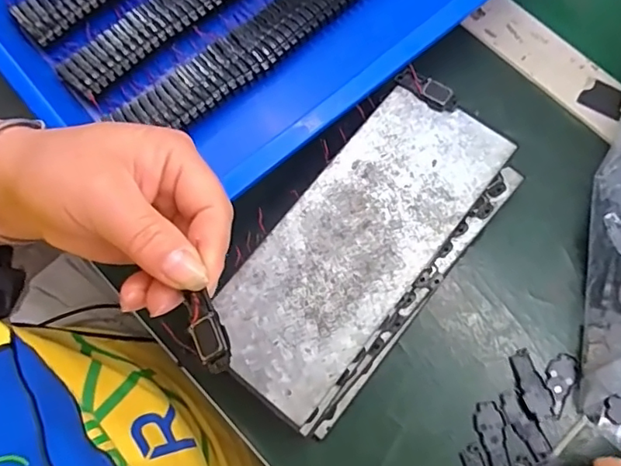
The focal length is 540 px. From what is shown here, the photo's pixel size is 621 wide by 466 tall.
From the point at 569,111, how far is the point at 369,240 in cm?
17.9

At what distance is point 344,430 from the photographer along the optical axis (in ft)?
1.021

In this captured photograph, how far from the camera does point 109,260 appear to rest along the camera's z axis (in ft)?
0.898

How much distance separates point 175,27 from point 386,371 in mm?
266

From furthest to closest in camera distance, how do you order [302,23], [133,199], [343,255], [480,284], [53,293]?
1. [53,293]
2. [302,23]
3. [480,284]
4. [343,255]
5. [133,199]

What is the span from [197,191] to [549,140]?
0.243m

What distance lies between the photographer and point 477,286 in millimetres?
332

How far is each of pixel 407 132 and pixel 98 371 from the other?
0.237 m

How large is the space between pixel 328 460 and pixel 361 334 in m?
0.079

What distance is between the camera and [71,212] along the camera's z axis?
8.70 inches

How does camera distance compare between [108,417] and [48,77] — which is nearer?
[108,417]

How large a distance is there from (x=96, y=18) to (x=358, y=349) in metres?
0.292

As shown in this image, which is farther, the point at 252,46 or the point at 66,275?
the point at 66,275

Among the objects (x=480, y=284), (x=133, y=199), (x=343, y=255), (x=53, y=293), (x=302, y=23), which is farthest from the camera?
(x=53, y=293)

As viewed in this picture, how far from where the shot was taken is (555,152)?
1.165ft

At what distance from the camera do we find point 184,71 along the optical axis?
1.194ft

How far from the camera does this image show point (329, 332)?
0.951 feet

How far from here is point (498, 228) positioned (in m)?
0.342

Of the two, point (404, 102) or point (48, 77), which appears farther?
point (48, 77)

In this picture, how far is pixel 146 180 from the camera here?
233 mm

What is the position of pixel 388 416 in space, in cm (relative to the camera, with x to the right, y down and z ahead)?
(4.5, 10.6, 31.3)

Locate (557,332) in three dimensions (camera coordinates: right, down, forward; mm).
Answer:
(148, 59, 325)

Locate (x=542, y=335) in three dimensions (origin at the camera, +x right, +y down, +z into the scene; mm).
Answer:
(138, 61, 324)
